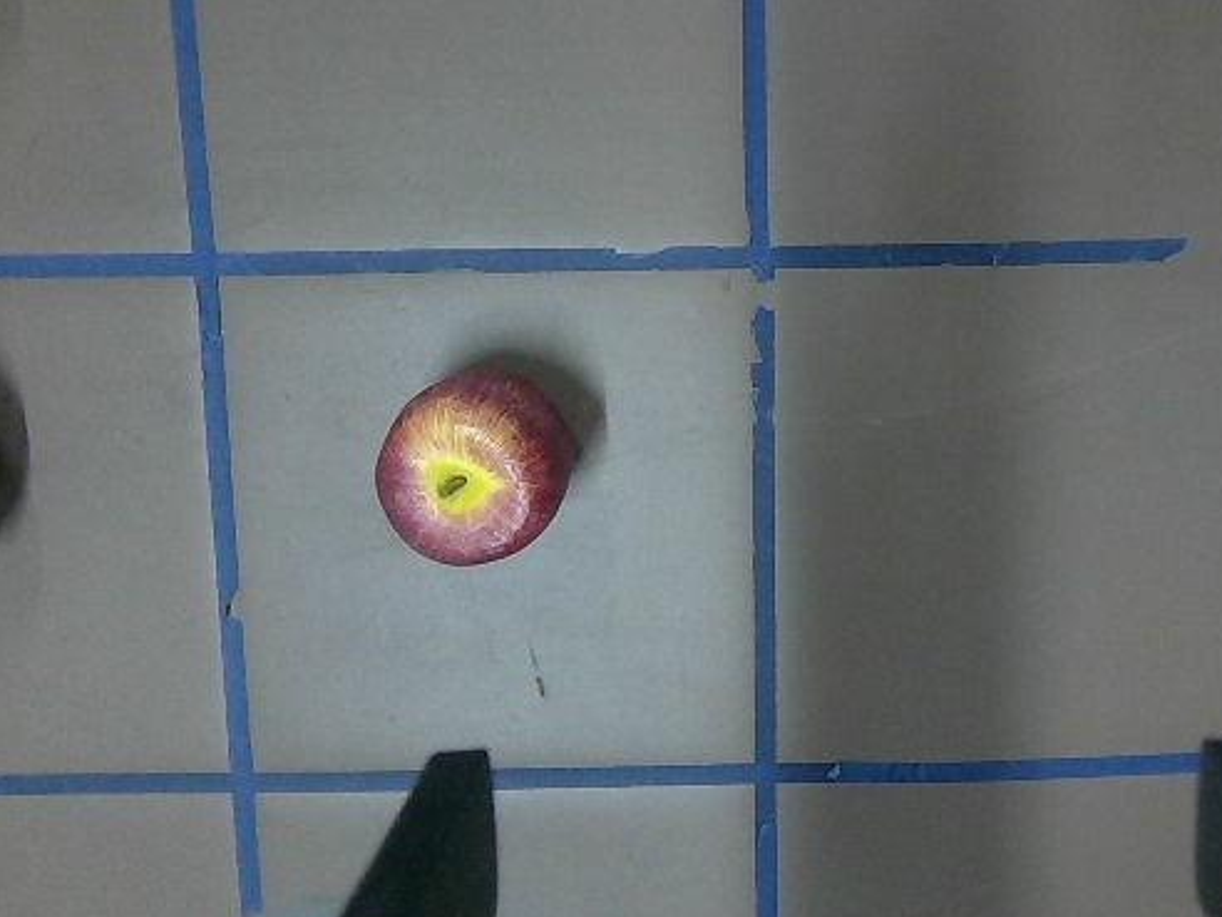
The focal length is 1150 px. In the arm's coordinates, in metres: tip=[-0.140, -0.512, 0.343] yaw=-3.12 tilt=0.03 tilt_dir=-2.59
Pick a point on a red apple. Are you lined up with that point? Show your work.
Red apple: pixel (473, 470)
Where the gripper would land: (765, 407)
Offset right in the image ≈ -0.114 m
Offset up in the image ≈ -0.014 m
Image right, in the arm's axes = (cos(yaw), sin(yaw)) = (cos(-3.12), sin(-3.12)) = (-1.000, -0.022)
Image up, in the arm's axes = (-sin(yaw), cos(yaw)) = (0.022, -1.000)
Move = offset right × image right + offset up × image up = -0.114 × (-1.000, -0.022) + (-0.014) × (0.022, -1.000) = (0.114, 0.017) m
Target = tip + move = (-0.140, -0.512) + (0.114, 0.017) = (-0.026, -0.495) m
Distance to move = √(0.114² + 0.017²) = 0.115 m
Lined up (within 0.02 m)? 0.115 ≥ 0.02, so no
